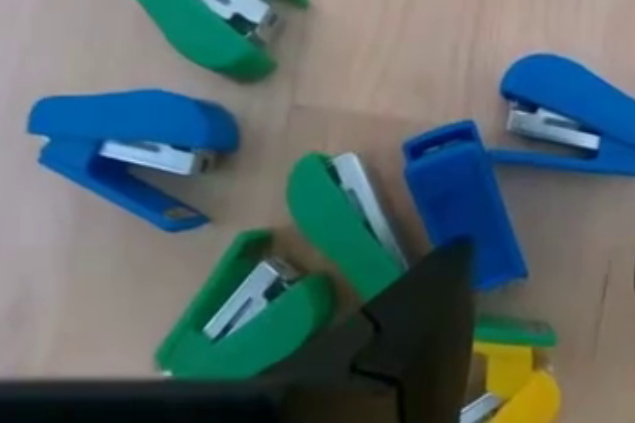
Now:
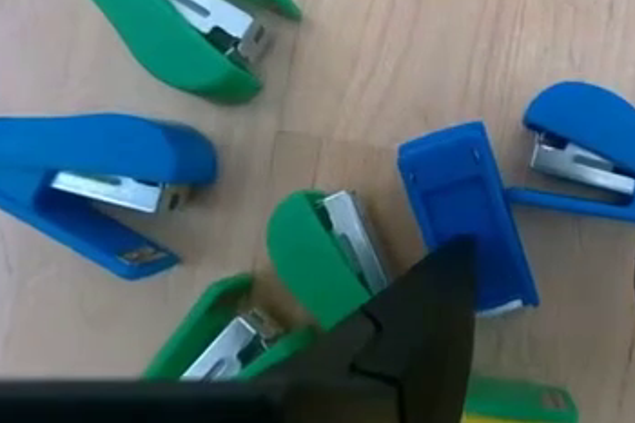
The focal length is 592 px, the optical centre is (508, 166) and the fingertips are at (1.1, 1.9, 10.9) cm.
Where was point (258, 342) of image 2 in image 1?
[280, 283]
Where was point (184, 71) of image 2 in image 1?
[210, 52]
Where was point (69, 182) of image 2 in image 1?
[116, 150]
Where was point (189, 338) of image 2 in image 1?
[222, 280]
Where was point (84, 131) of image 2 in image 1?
[129, 107]
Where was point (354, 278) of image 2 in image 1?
[362, 227]
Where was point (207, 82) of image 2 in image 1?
[230, 61]
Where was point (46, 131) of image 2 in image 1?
[97, 108]
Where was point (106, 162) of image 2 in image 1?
[147, 133]
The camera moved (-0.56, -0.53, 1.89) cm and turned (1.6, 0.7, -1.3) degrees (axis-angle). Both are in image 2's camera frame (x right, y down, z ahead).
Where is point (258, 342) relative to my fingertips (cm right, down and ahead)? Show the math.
Same point in image 1: (280, 283)
Lens distortion: small
Corrected for the turn = (280, 283) rotated by (-1.6, -0.7, 1.3) degrees = (267, 296)
Shift in y = 296 − 342 = -46 px
Pixels from centre = 296 − 166 = 130 px
Depth = (focal length × move down − pixels from centre × move ahead) / shift = (592 × (-0.53) − 130 × 1.89) / (-46) = (-313.76 − 245.7) / (-46) = -559.46 / (-46) = 12.2 cm
Right of the camera = (x − centre x) × depth / focal length = (258 − 508) × 12.2 / 592 = -5.2 cm
Down from the camera = (y − centre y) × depth / focal length = (342 − 166) × 12.2 / 592 = 3.6 cm
From the fingertips = (right, down, depth) − fingertips = (-5.2, 3.6, 12.2) − (1.1, 1.9, 10.9) = (-6.3, 1.7, 1.3) cm
Between the fingers? no
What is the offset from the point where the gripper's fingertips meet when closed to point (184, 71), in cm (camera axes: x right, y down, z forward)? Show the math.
Same point in image 1: (210, 52)
Lens distortion: small
Corrected for the turn = (210, 52) rotated by (-1.6, -0.7, 1.3) degrees = (205, 62)
Shift in x = 205 − 184 = 21 px
Pixels from centre = 205 − 508 = -303 px
Depth = (focal length × move right − pixels from centre × move ahead) / shift = (592 × (-0.56) − (-303) × 1.89) / 21 = (-331.52 − (-572.67)) / 21 = 241.15 / 21 = 11.5 cm
Right of the camera = (x − centre x) × depth / focal length = (184 − 508) × 11.5 / 592 = -6.3 cm
Down from the camera = (y − centre y) × depth / focal length = (71 − 166) × 11.5 / 592 = -1.8 cm
From the fingertips = (right, down, depth) − fingertips = (-6.3, -1.8, 11.5) − (1.1, 1.9, 10.9) = (-7.4, -3.7, 0.6) cm
Between the fingers? no
